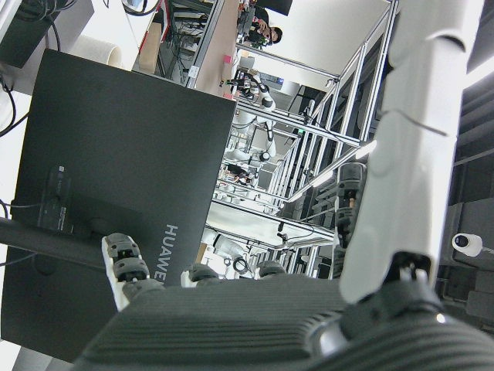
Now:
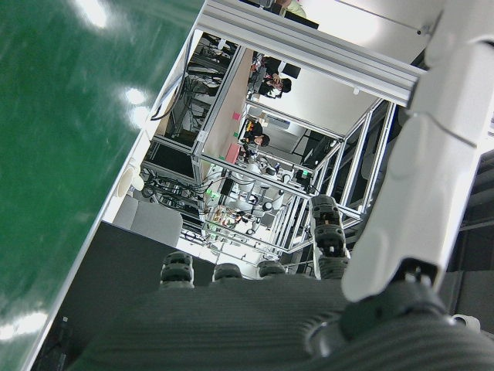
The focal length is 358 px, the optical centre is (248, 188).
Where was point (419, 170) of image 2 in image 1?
moved
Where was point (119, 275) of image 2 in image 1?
[115, 113]
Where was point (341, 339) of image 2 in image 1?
on the gripper
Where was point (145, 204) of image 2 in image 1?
hidden
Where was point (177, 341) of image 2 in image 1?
on the gripper
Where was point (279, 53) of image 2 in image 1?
out of view
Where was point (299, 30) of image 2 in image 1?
out of view
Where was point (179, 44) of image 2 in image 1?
out of view
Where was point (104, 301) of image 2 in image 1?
[102, 143]
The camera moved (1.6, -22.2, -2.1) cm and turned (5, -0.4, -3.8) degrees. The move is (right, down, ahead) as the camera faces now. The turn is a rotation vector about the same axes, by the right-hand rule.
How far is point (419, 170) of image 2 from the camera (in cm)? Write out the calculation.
Match in image 1: it moved, so can't triangulate
Estimated depth: about 7.8 cm
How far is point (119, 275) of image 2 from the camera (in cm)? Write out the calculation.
Match in image 1: (115, 113)
Lens distortion: small
With the camera's turn undone = (115, 113) rotated by (-5, 0.4, 3.8) degrees = (124, 137)
Disparity in y = 137 - 275 = -138 px
Pixels from centre = 137 - 188 = -51 px
Depth = (focal length * move down - pixels from centre * move ahead) / disparity = (358 * (-22.2) - (-51) * (-2.1)) / (-138) = (-7947.6 - 107.1) / (-138) = -8054.7 / (-138) = 58.4 cm
